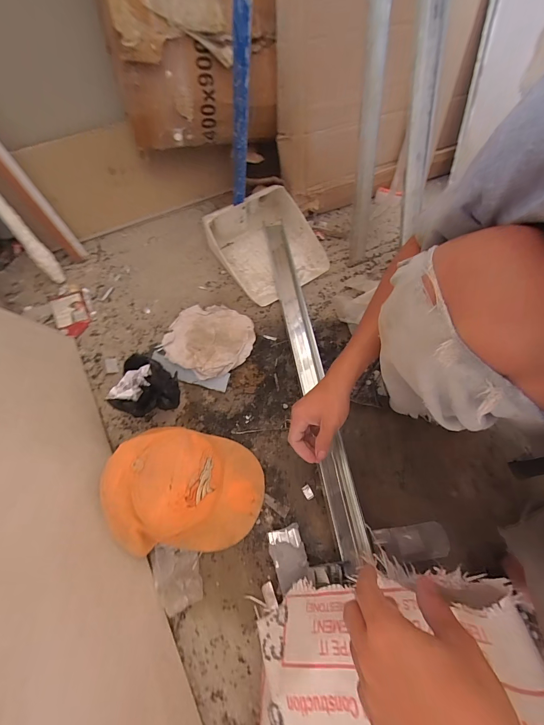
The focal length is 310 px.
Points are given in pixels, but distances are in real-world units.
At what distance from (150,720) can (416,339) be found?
0.526m

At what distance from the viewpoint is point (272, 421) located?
1.951 feet

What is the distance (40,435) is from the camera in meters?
0.453

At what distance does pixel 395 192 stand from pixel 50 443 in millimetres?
916

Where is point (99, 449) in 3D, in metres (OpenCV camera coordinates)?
(-0.292, 0.146, 0.531)

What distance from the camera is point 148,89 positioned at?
0.573 metres

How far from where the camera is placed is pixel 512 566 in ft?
1.541

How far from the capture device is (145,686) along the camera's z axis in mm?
389

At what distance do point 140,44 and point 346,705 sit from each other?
95.3 centimetres

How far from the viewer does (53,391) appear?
1.704ft

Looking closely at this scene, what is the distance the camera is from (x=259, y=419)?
0.597 meters

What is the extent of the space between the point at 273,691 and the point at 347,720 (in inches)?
3.42

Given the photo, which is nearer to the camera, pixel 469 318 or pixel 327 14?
pixel 469 318

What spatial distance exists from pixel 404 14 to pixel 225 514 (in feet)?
3.026

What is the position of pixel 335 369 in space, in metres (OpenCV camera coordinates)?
(0.090, 0.010, 0.448)

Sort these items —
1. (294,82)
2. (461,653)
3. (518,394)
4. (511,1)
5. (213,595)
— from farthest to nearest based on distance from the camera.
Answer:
(294,82), (511,1), (213,595), (518,394), (461,653)

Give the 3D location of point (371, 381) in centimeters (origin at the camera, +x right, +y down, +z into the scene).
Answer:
(18.4, 3.5, 58.5)

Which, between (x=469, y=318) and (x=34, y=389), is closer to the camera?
(x=469, y=318)

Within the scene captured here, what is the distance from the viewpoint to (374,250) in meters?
0.767

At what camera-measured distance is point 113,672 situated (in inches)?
14.62

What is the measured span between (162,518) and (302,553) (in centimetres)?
21.7

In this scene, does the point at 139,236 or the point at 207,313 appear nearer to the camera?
the point at 207,313

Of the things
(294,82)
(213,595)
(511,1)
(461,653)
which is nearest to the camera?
(461,653)
